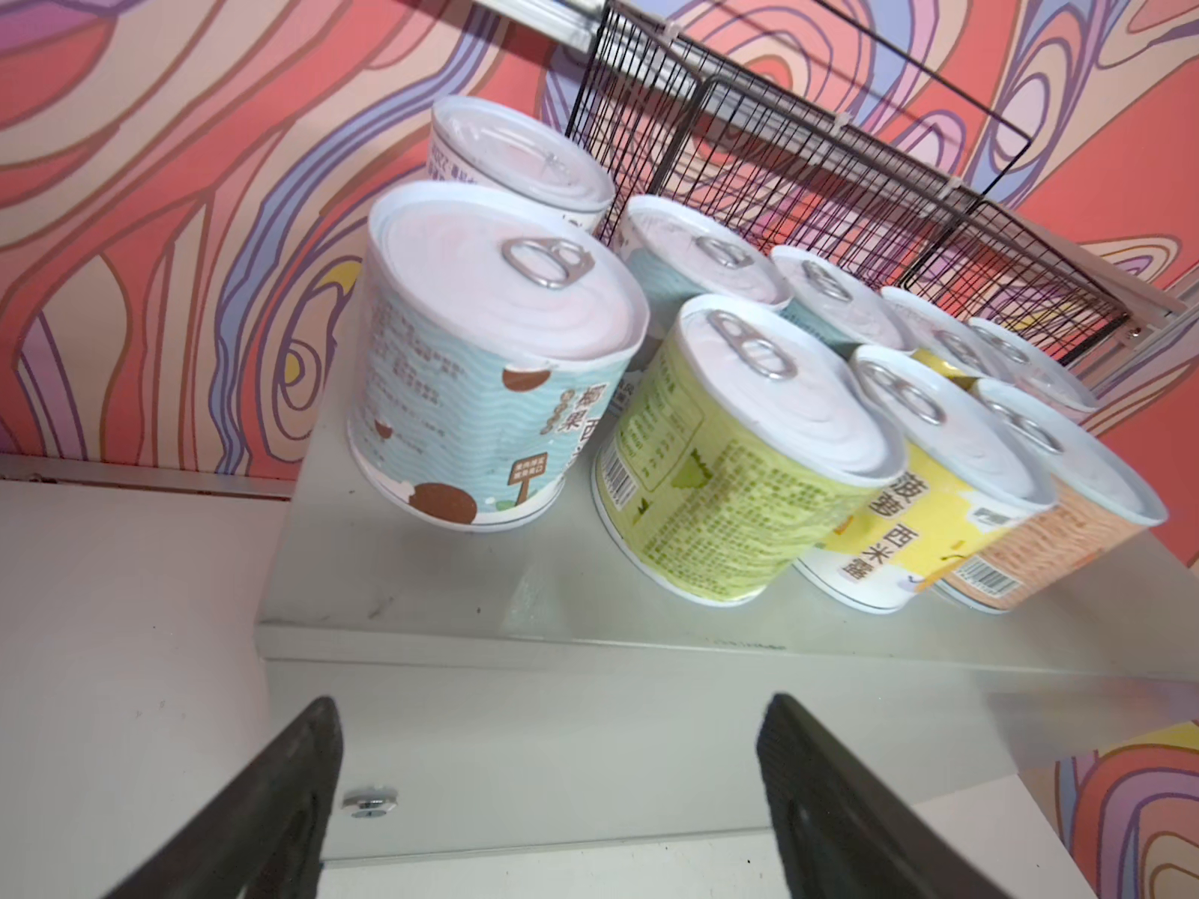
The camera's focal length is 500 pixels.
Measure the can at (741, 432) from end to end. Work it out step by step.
Real size ≈ 9.6 cm
Edges: (614, 540), (834, 354)
Apparent size = sqrt((834 - 614)^2 + (540 - 354)^2) = 288 px
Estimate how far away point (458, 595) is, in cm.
13.2
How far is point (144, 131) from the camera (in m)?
0.332
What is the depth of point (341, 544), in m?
0.129
